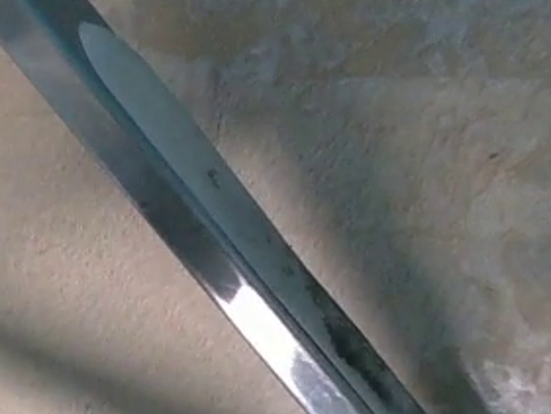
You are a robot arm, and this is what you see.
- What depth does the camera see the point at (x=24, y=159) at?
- about 5.5 inches
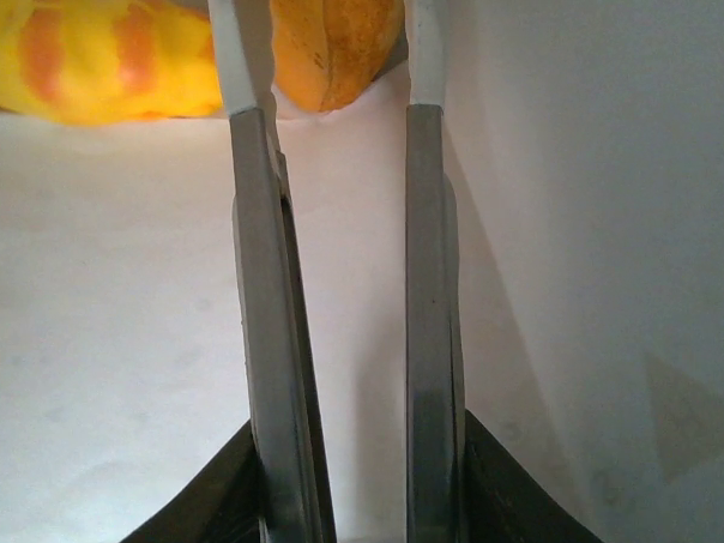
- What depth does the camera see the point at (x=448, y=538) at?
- about 2.8 inches
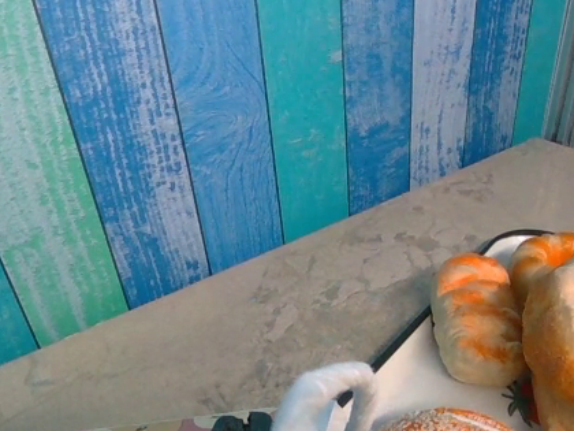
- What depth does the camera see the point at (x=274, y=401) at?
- about 15.9 inches
